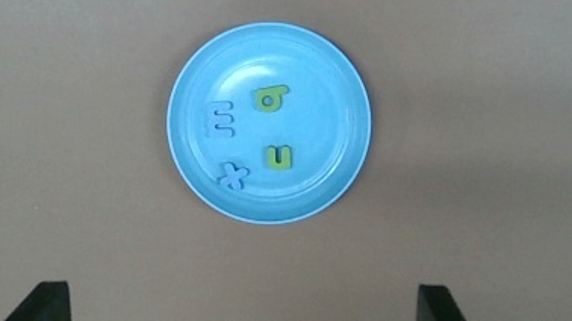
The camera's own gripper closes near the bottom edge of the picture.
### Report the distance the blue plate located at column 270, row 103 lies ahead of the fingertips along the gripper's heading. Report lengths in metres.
Roughly 0.434 m.

